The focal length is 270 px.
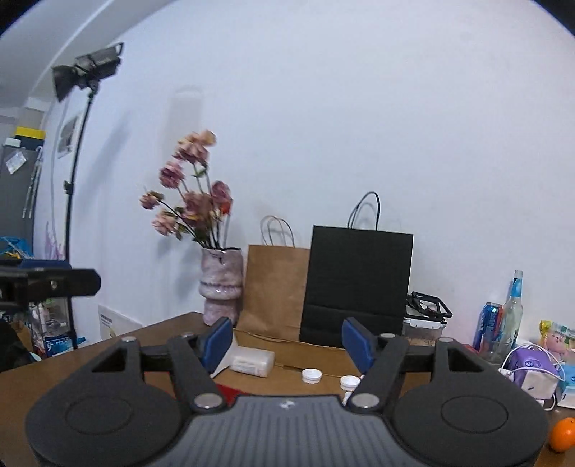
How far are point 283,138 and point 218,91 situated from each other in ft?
1.283

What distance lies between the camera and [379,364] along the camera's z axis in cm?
7.3

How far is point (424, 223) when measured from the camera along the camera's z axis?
665 mm

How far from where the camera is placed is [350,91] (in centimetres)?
70.8

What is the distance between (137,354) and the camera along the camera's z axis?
7.1 centimetres

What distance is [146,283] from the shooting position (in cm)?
105.9

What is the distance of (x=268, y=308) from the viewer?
2.489ft

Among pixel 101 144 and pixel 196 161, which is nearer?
pixel 196 161

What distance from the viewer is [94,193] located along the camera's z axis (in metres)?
1.210

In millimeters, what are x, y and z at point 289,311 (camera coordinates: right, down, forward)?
(1, 145, 728)

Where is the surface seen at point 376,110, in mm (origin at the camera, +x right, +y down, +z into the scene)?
(263, -449, 686)

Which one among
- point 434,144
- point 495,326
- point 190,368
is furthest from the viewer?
point 434,144

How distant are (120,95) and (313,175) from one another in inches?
53.03

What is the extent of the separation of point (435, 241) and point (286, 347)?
48.2 centimetres

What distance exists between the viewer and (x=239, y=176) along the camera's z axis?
859 millimetres

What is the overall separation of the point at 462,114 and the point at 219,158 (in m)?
0.828

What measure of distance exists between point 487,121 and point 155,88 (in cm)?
141.6

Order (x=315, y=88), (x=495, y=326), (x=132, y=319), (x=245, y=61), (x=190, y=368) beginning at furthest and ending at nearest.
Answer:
(x=132, y=319)
(x=245, y=61)
(x=315, y=88)
(x=495, y=326)
(x=190, y=368)

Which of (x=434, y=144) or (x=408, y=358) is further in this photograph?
(x=434, y=144)

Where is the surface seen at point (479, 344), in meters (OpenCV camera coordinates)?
(0.530, 0.237, 0.576)

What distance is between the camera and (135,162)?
106.2 cm

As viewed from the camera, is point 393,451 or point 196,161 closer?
point 393,451

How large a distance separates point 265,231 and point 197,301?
385 millimetres
